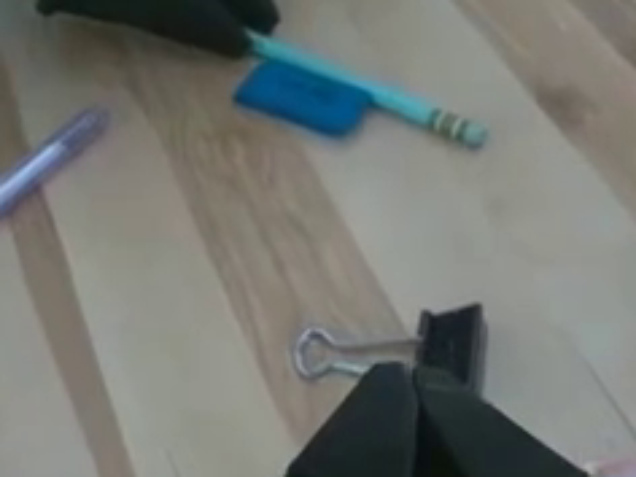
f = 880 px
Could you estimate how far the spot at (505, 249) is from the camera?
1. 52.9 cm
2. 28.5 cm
2
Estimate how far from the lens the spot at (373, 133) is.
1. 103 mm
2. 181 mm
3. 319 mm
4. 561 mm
3
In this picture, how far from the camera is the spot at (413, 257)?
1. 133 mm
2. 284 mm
2
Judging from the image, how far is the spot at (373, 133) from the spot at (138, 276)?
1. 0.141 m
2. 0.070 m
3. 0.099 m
3
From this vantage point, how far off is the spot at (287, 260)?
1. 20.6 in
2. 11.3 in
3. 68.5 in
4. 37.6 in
2
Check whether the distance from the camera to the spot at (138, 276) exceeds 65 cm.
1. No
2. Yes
1
